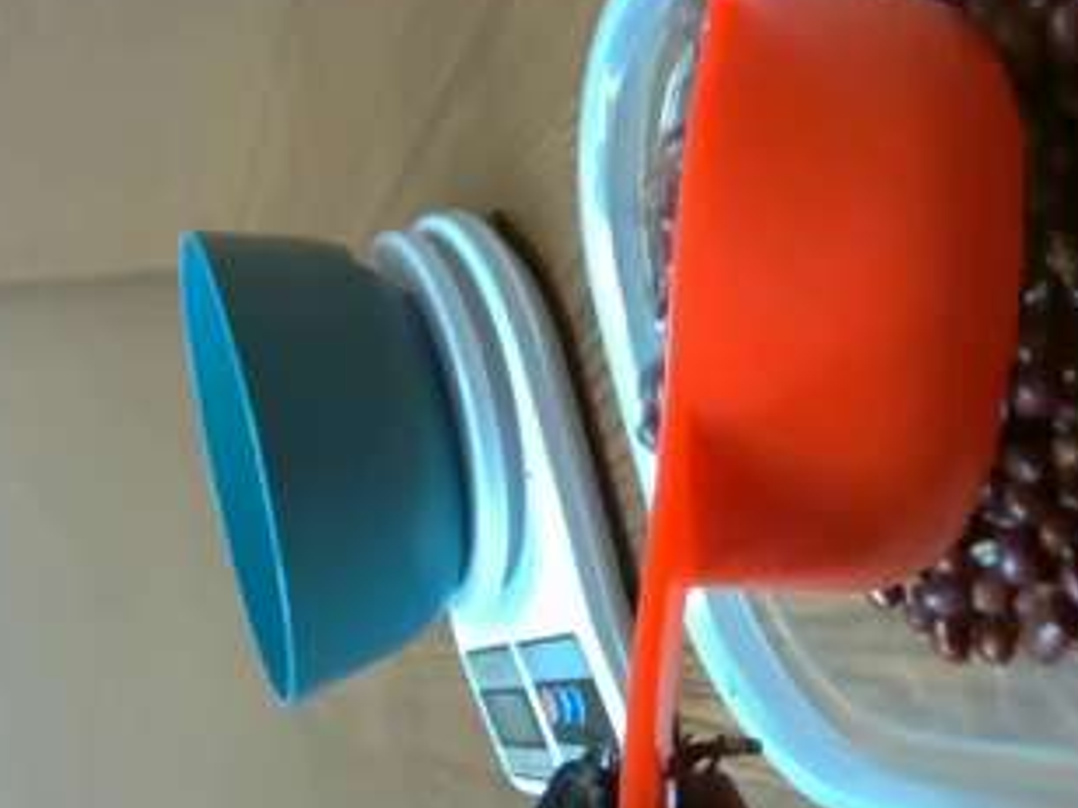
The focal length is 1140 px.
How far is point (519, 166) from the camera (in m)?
0.39
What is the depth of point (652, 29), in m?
0.15
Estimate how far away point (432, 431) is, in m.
0.36
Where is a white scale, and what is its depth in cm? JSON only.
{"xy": [537, 606], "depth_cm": 38.5}
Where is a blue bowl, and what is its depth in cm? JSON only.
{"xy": [327, 428], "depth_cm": 33.1}
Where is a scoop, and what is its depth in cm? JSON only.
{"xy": [848, 208], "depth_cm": 9.0}
